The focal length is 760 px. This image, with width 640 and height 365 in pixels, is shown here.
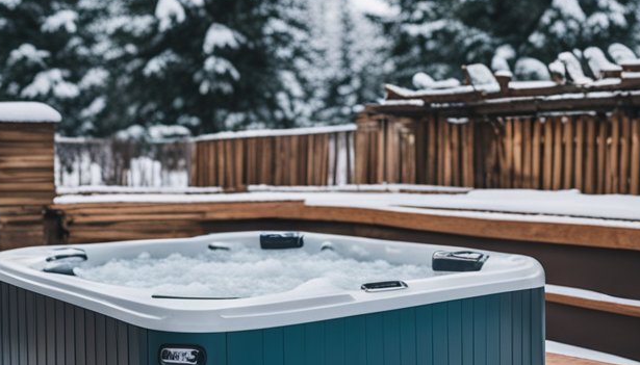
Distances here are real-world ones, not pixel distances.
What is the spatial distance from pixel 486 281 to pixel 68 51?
1427 centimetres

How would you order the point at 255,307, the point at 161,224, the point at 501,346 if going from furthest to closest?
1. the point at 161,224
2. the point at 501,346
3. the point at 255,307

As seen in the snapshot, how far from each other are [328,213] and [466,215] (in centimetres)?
159

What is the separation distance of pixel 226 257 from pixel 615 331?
8.15 feet

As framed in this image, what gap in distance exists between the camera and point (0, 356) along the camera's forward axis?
3.58 m

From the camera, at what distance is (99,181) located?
9740 mm

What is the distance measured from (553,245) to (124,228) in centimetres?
366

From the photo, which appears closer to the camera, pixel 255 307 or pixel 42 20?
pixel 255 307

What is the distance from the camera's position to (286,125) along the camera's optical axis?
557 inches

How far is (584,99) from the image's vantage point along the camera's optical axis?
5.86m

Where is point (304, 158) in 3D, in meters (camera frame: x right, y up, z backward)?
(-0.18, 0.27, -9.02)

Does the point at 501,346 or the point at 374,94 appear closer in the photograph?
the point at 501,346

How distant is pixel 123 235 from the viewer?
21.7ft

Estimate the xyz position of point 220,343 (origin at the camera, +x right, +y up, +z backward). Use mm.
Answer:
(-305, -495, -2296)

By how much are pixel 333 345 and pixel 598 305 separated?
2415 mm

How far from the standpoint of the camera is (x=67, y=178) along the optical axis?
9.76 meters

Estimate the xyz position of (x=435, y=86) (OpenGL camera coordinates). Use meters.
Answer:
(1.10, 0.89, -7.30)

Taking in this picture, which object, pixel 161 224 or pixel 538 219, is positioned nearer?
pixel 538 219

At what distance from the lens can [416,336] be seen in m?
2.75

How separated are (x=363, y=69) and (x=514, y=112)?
58.9 feet

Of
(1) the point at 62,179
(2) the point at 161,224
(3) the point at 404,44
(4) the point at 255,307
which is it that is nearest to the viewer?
(4) the point at 255,307

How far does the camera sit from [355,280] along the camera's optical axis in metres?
4.13

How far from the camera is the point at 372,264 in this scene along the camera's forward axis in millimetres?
4582
